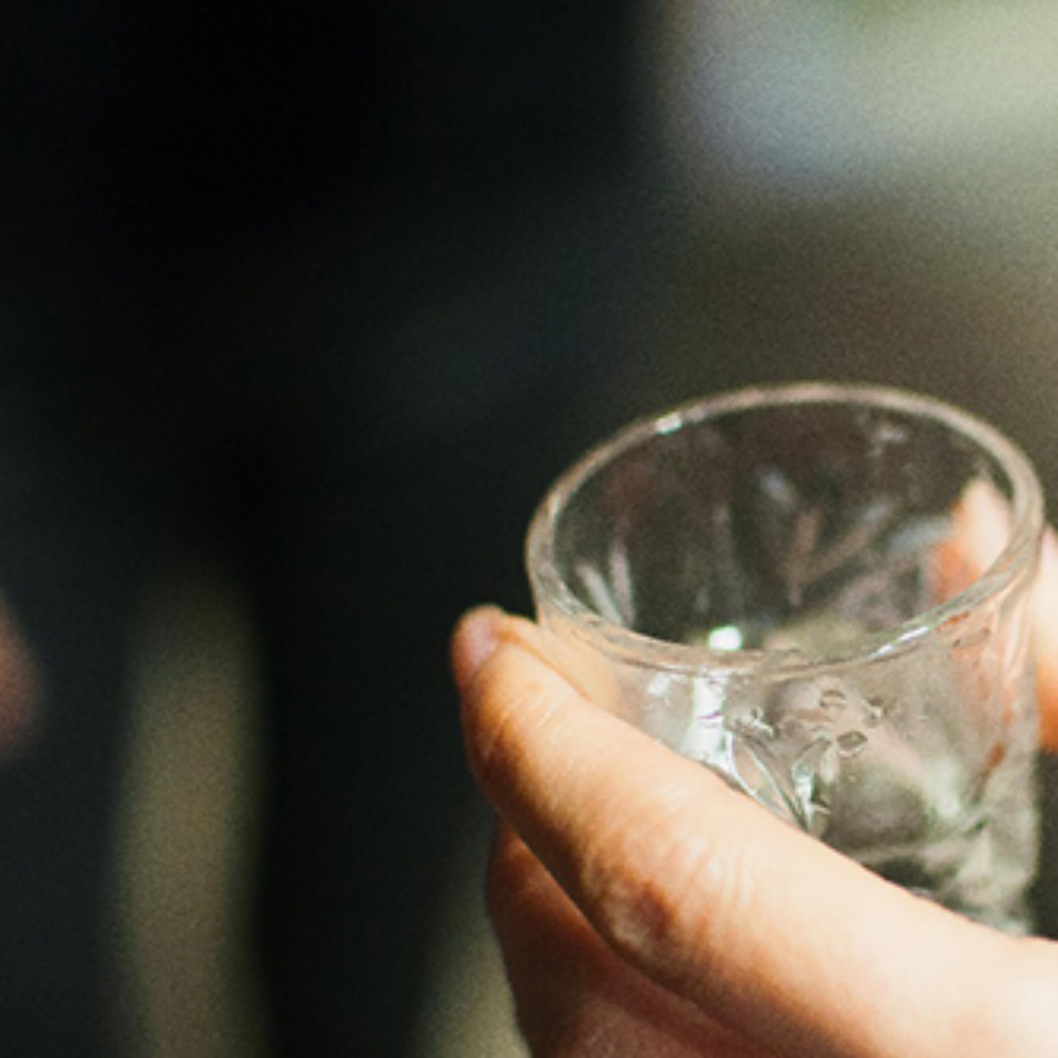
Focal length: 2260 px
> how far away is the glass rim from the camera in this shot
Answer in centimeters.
18.6
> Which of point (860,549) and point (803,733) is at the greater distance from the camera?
point (860,549)
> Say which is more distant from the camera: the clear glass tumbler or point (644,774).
clear glass tumbler
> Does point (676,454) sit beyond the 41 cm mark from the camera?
Nope.
